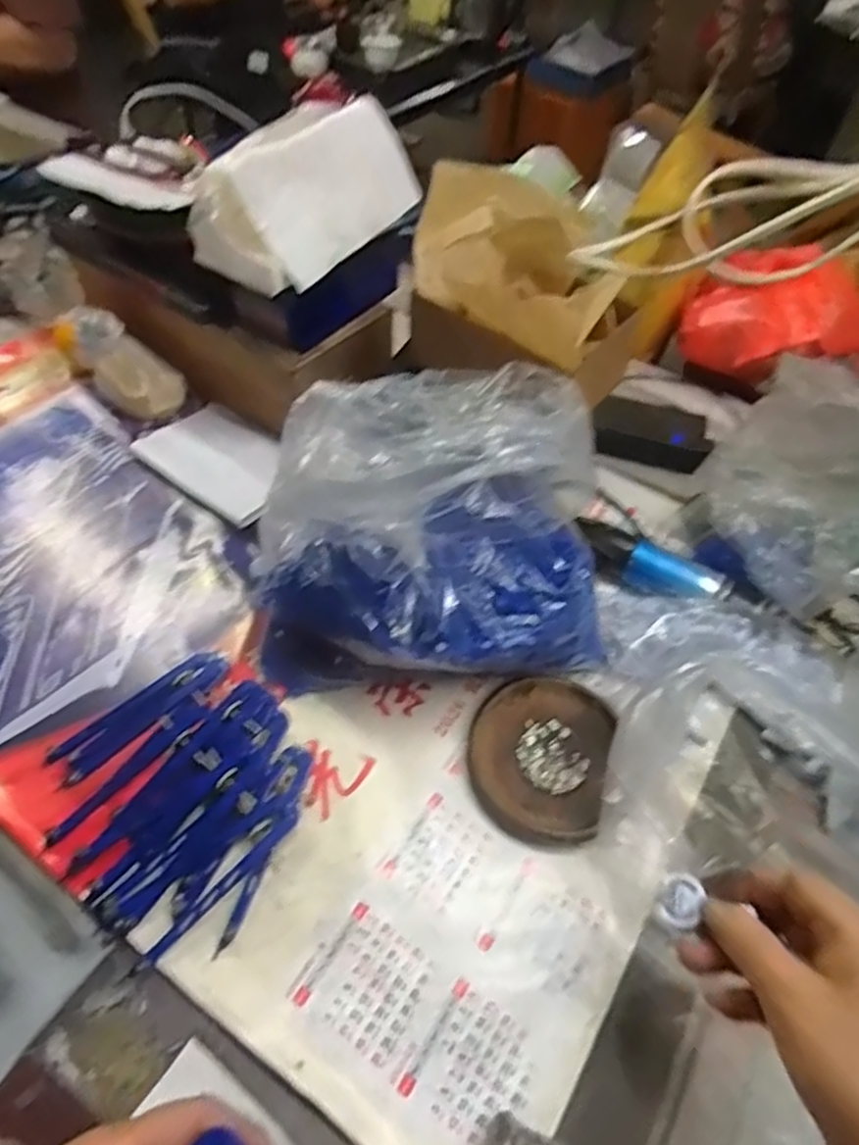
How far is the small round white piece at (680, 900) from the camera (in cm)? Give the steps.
Opposite edges: (680, 873), (680, 934)
Actual size ≈ 3.0 cm
Size in pixels = 934 − 873 = 61 px
Focal length ≈ 690 px
Depth = focal length × actual size ÷ size in pixels = 690 × 3.0 ÷ 61 = 33.9 cm
